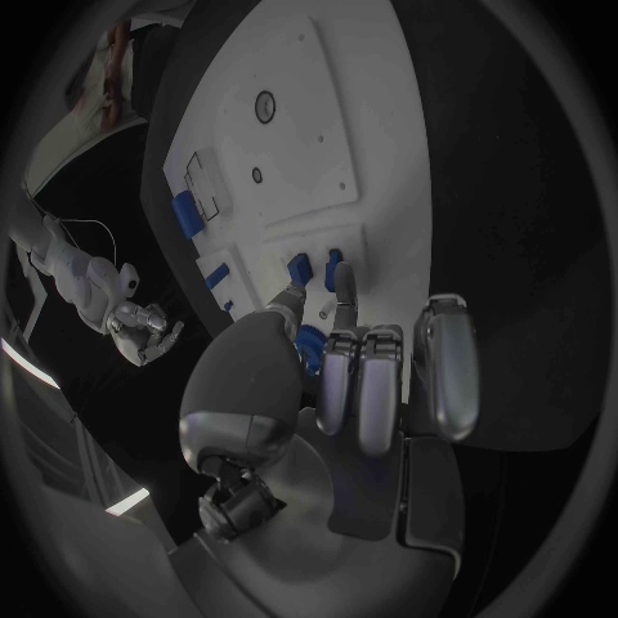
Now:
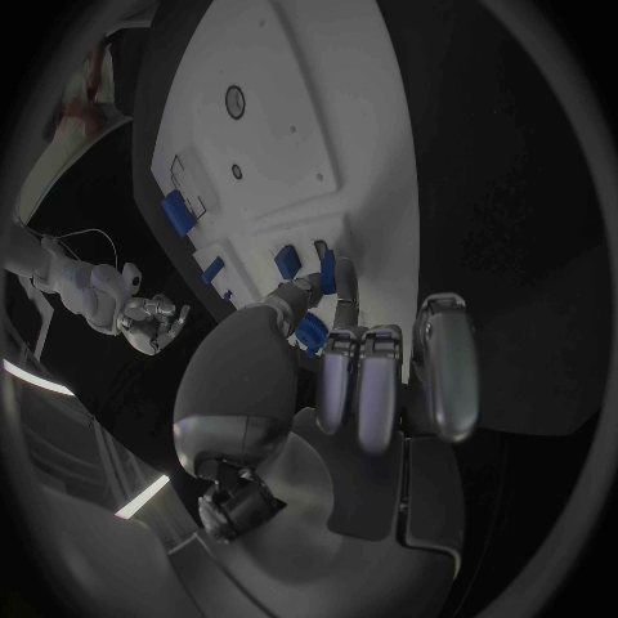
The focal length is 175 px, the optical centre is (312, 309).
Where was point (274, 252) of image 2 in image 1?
[286, 260]
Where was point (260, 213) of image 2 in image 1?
[276, 218]
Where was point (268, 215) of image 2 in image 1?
[283, 223]
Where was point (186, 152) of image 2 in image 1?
[205, 152]
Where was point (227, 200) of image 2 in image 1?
[241, 204]
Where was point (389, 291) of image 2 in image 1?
[399, 304]
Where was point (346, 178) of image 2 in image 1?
[366, 190]
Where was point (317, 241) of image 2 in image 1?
[332, 250]
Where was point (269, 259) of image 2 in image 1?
[279, 267]
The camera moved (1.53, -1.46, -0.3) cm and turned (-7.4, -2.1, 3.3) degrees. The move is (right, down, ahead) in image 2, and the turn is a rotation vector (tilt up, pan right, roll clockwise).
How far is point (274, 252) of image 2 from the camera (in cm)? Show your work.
Match in image 1: (286, 260)
Lens distortion: too large to triangulate
Depth by eye ≈ 17.8 cm
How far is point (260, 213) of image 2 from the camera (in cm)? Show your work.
Match in image 1: (276, 218)
Lens distortion: too large to triangulate
Depth by eye ≈ 15.0 cm
